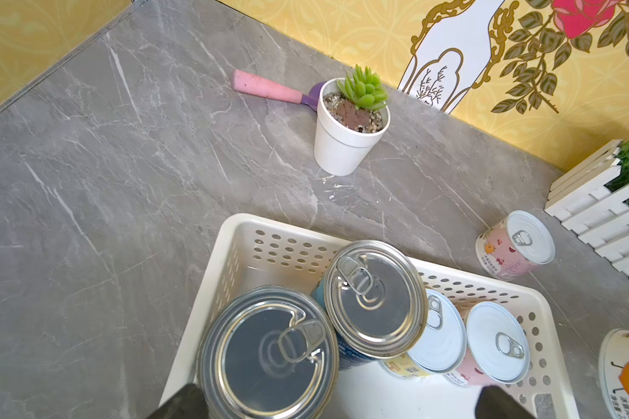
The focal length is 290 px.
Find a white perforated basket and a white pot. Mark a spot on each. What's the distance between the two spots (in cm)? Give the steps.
White perforated basket: at (264, 251), depth ~ 28.0 cm
White pot: at (344, 146), depth ~ 34.9 cm
Offset in the image plane ~ 14.2 cm
Depth offset = 34.9 - 28.0 = 6.9 cm
Total distance = sqrt(offset in the image plane**2 + depth offset**2) = sqrt(14.2**2 + 6.9**2) = 15.8 cm
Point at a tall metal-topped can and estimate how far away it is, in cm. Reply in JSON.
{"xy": [369, 290], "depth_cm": 21.9}
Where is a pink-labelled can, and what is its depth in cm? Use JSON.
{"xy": [514, 245], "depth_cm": 36.7}
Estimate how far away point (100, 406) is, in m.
0.23
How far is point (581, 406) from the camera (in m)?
0.36
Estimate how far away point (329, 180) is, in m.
0.40
